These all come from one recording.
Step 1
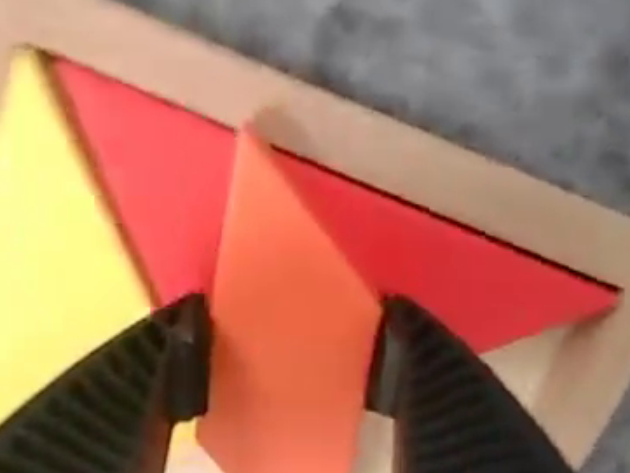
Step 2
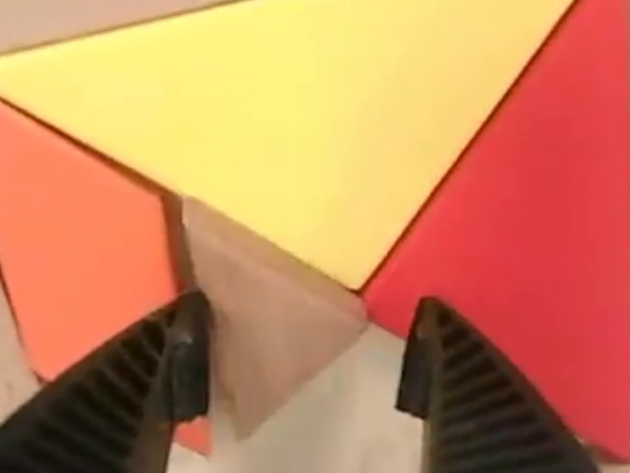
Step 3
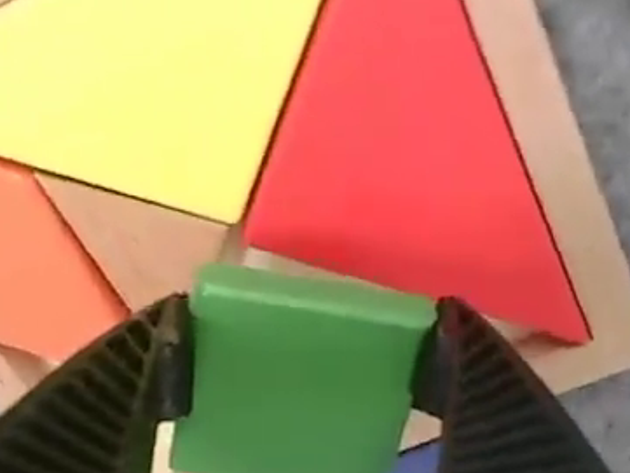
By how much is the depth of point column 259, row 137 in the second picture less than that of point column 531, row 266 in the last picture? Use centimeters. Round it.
3
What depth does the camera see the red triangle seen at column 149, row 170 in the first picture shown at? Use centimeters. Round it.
12
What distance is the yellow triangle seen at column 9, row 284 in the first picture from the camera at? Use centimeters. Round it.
12
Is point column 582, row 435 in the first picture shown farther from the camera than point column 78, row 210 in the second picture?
Yep.
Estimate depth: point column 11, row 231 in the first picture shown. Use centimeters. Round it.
12
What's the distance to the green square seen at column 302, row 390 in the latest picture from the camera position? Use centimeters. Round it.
13
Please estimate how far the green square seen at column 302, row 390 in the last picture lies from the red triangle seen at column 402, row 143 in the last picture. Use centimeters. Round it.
4
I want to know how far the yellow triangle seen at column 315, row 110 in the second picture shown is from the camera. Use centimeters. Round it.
12
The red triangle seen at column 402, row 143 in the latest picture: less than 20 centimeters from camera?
Yep.
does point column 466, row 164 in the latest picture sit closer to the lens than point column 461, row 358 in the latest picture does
Nope.
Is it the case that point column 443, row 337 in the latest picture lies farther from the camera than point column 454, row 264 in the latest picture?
Nope.
